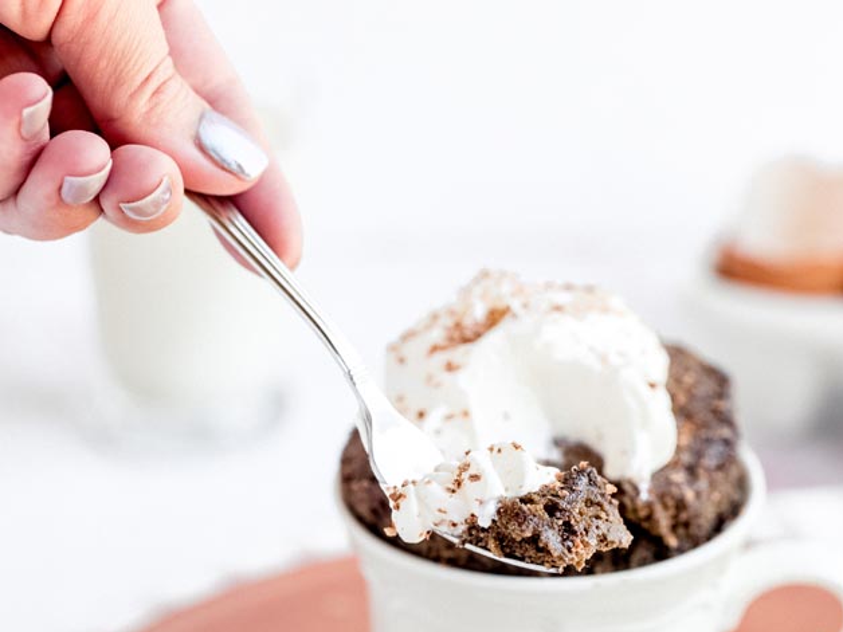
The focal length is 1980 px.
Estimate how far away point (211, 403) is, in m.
0.60
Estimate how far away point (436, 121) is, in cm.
82.8
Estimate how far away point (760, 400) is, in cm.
62.7
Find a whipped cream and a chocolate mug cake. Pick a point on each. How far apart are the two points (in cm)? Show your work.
Whipped cream: at (538, 375), depth ≈ 34.5 cm
Chocolate mug cake: at (573, 422), depth ≈ 34.7 cm
Gap in the image plane ≈ 1.0 cm
Depth gap = 34.7 − 34.5 = 0.2 cm
Distance = √(gap in the image plane² + depth gap²) = √(1.0² + 0.2²) = 1.0 cm
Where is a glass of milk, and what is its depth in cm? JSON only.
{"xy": [187, 334], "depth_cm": 58.8}
